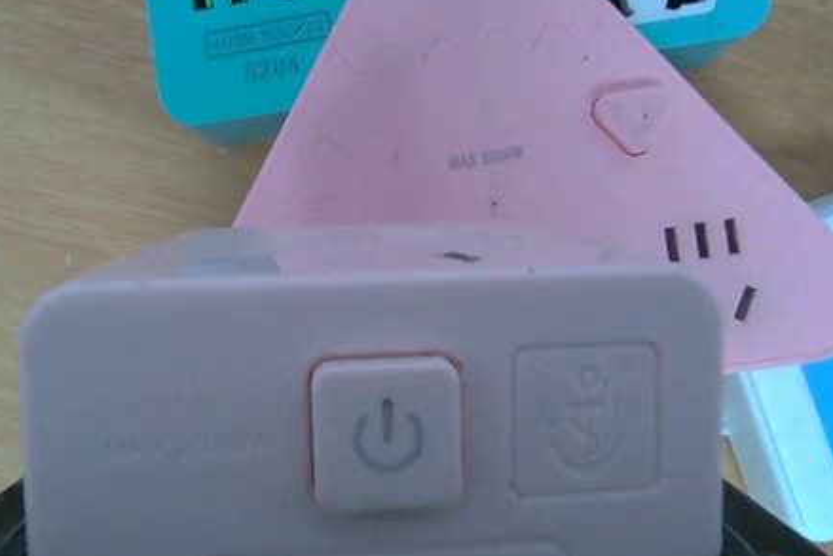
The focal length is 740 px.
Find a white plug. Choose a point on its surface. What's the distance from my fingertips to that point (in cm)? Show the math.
Where the fingertips would meet: pixel (382, 477), depth ≈ 9.5 cm
White plug: pixel (348, 448), depth ≈ 5.9 cm
Forward = object depth − fingertip depth = 5.9 − 9.5 = -3.6 cm
Right of the fingertips ≈ -0.3 cm
Down from the fingertips ≈ -1.5 cm
Distance = √(forward² + right² + down²) = √((-3.6)² + (-0.3)² + (-1.5)²) = 3.9 cm
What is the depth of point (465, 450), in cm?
6.1
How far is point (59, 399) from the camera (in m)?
0.060
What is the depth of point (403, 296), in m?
0.061
